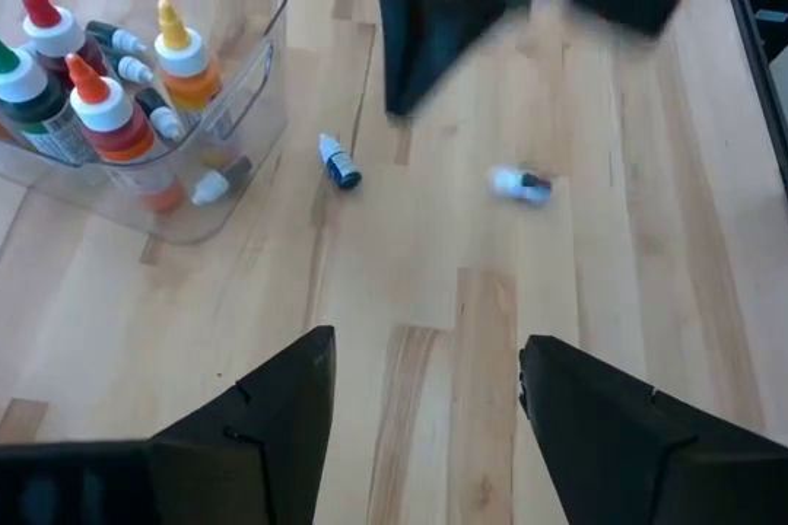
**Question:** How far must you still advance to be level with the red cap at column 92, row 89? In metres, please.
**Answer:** 0.179

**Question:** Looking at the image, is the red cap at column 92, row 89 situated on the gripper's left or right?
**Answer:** left

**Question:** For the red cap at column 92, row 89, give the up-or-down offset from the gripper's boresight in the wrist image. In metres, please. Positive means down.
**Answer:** -0.060

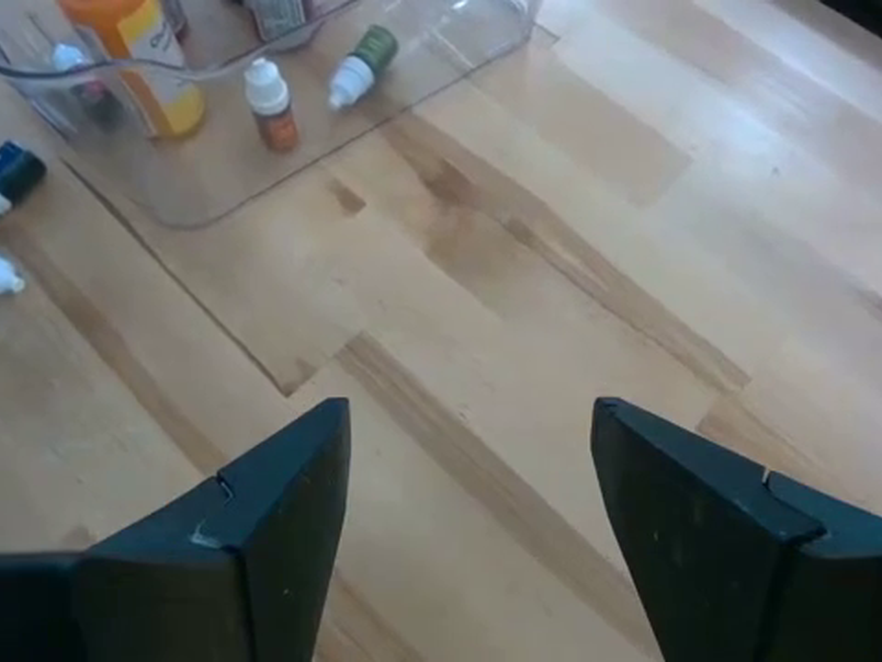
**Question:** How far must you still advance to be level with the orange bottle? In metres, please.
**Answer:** 0.166

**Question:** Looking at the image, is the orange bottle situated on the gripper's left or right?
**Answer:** left

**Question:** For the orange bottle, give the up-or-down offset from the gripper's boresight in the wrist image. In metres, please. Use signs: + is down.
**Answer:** -0.083

